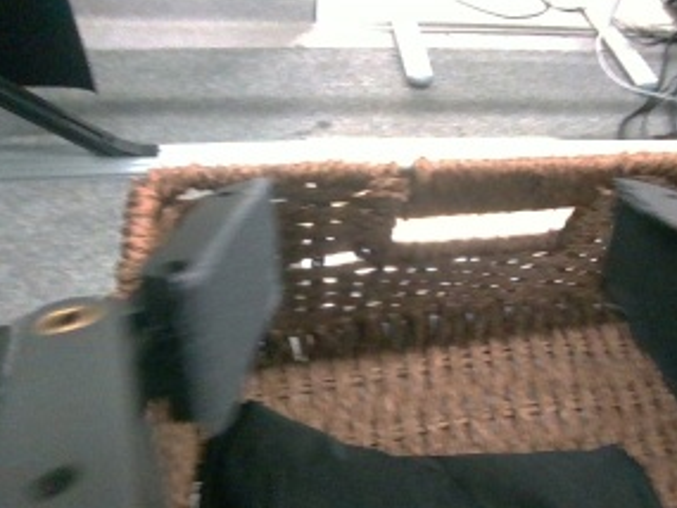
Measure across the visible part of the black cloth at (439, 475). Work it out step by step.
Real size ~ 19.4 cm
Opposite edges: (203, 475), (644, 475)
Size in the image = 644 - 203 = 441 px
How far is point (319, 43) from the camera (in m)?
1.503
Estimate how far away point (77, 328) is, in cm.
7.1
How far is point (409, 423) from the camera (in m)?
0.239
